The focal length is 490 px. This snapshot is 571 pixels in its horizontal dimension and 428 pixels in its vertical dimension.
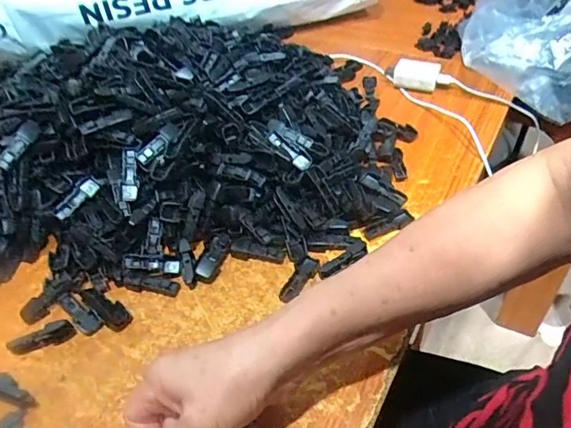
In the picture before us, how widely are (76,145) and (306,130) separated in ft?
0.75

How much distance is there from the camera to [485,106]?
602 mm

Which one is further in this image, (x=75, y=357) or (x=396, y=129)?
(x=396, y=129)

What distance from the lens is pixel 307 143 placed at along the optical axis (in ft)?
1.63

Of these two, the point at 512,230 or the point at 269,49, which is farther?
the point at 269,49

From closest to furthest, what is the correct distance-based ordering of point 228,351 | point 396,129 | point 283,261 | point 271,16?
point 228,351 < point 283,261 < point 396,129 < point 271,16

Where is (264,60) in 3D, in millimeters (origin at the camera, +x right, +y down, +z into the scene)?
(-24, -178, 577)

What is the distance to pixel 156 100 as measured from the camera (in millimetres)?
513

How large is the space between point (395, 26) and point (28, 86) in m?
0.54

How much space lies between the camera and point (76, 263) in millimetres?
459

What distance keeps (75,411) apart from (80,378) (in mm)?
26

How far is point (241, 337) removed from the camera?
306 millimetres

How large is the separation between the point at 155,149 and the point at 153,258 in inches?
4.13

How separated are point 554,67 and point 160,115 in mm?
434

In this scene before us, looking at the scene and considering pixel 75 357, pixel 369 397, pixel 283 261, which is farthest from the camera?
pixel 283 261

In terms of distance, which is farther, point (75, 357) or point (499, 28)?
point (499, 28)

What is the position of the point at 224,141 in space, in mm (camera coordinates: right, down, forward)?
(-60, -71, 491)

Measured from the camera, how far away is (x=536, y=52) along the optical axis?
0.54 metres

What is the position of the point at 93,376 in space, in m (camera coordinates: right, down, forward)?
(-0.151, 0.128, 0.392)

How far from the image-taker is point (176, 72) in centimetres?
52.5

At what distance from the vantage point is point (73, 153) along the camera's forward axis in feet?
1.60

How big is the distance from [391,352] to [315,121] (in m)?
0.26

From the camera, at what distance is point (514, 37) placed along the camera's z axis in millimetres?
552
